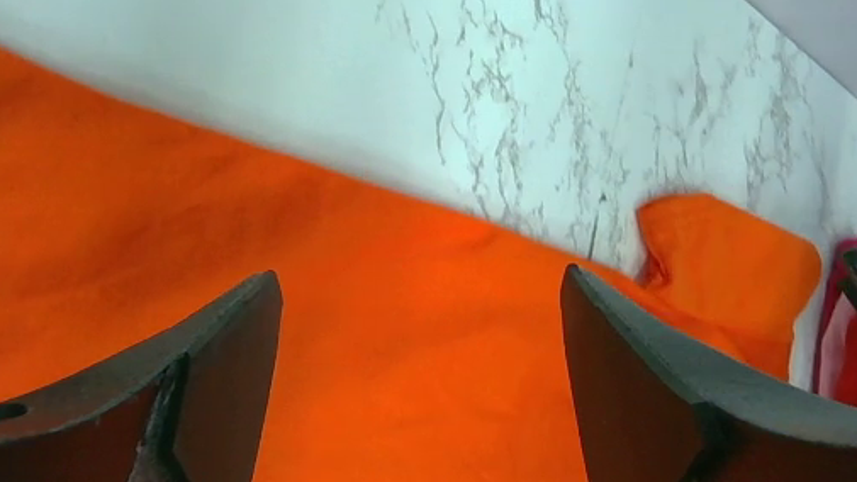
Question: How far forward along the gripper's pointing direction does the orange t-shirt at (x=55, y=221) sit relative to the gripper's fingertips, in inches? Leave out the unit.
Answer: 2.3

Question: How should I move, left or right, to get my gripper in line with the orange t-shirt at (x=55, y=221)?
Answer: left

